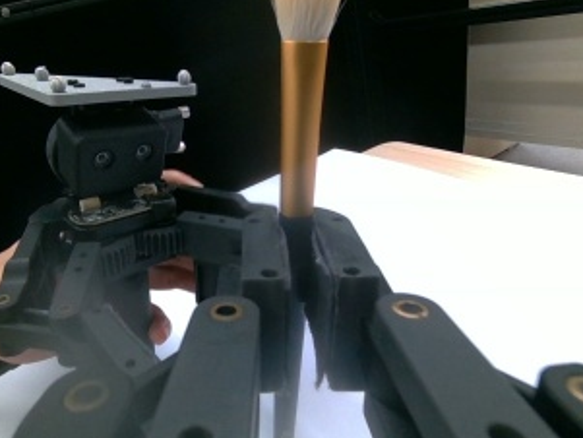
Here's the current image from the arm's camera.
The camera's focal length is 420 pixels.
distance from the surface at (376, 37) to the makeup brush @ (303, 123)? Answer in cm. Roughly is fine. approx. 143 centimeters
distance from camera to the makeup brush @ (303, 123)? Answer in cm. Roughly is fine. approx. 9 centimeters
The surface at (97, 88) vs the surface at (376, 37): is the first one nearer the camera? (Y/N) Y
Tell me if the surface at (481, 103) is farther away than the surface at (37, 342). (Y/N) Y
Of the surface at (500, 307) and the surface at (231, 148), which sits deeper in the scene? the surface at (231, 148)
What's the depth to the surface at (99, 26)? Answer in cm. Roughly is fine. approx. 104 centimeters
